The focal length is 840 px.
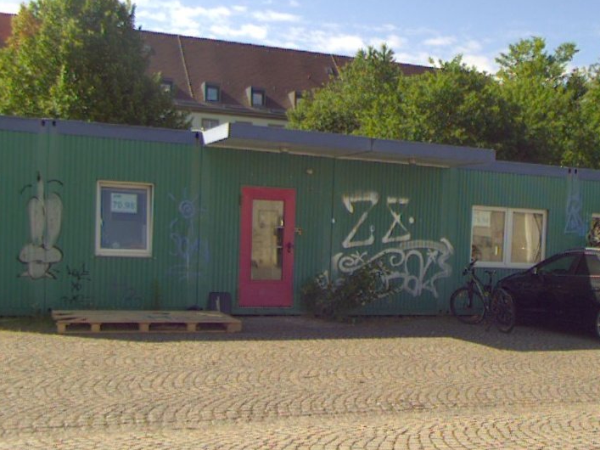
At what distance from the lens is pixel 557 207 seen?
1717 cm

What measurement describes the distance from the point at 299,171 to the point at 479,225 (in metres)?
4.82

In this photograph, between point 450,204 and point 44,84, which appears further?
point 44,84

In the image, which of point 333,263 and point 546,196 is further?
point 546,196

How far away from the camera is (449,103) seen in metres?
38.3

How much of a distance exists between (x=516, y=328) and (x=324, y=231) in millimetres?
3980

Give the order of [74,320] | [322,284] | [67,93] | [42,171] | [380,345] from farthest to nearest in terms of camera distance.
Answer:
[67,93]
[322,284]
[42,171]
[74,320]
[380,345]

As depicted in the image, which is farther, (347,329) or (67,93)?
(67,93)

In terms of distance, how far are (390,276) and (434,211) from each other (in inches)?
79.4

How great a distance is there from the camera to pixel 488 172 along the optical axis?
16.5 m

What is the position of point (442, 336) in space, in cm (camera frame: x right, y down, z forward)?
(202, 151, 1162)

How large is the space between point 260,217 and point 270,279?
11.8ft

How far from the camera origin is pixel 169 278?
46.2 ft

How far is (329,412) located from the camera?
719 cm

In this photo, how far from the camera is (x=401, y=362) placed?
373 inches

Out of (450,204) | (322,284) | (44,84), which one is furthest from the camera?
(44,84)

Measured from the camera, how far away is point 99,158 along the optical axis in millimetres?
13626

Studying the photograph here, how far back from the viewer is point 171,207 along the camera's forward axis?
14050 mm

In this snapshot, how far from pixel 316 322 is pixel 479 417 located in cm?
605

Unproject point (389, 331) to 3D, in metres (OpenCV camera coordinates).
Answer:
(1.30, 1.48, 11.89)

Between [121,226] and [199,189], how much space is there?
2.28 meters

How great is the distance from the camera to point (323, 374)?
8.65 meters

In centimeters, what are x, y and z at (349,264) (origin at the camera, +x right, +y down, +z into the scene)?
(90, 68, 1493)
